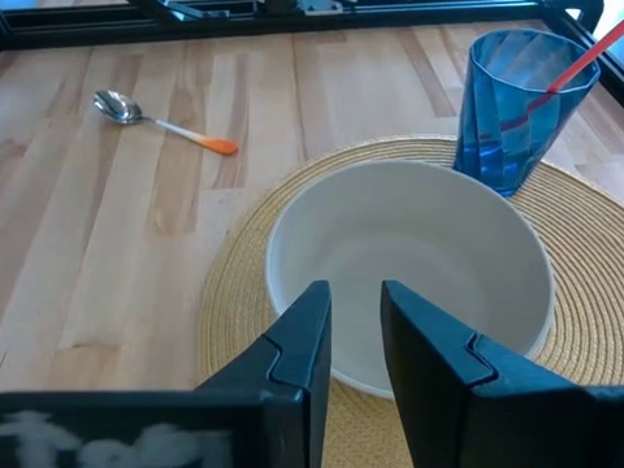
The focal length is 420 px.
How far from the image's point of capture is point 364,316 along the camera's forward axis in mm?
297

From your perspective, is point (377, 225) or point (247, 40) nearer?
point (377, 225)

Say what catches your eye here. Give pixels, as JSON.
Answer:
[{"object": "white bowl", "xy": [411, 278]}]

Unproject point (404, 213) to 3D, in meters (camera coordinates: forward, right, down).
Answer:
(0.320, 0.071, -0.015)

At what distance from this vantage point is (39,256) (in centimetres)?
34.2

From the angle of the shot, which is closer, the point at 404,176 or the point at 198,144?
the point at 404,176

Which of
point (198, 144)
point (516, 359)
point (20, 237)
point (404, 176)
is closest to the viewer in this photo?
point (516, 359)

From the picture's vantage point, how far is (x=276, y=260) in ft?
0.86

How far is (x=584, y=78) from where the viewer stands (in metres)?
0.29

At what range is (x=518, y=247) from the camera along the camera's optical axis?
0.875ft

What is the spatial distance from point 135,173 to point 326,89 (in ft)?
0.74

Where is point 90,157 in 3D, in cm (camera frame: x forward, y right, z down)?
(41.5, -21.5, -7.4)

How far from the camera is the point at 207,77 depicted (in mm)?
499

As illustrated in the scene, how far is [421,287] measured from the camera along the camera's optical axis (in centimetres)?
30.8

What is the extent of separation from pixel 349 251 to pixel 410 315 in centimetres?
24.0

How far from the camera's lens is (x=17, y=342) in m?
0.30

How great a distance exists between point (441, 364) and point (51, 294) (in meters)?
0.33

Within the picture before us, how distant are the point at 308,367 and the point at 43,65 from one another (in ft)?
1.99
